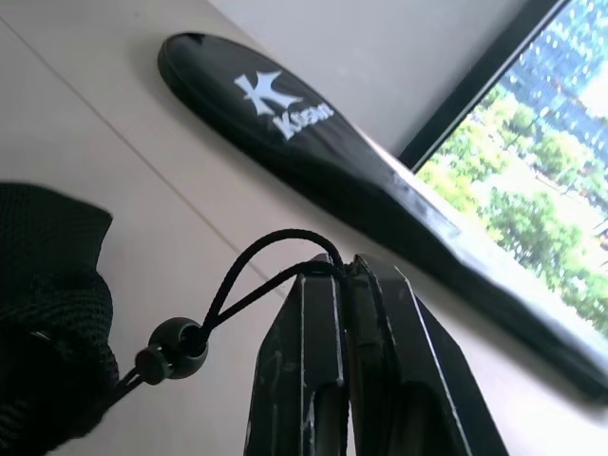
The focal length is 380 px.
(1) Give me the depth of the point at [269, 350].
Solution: 2.6 inches
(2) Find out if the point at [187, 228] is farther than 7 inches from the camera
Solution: yes
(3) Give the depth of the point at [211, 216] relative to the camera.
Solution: 12.1 inches
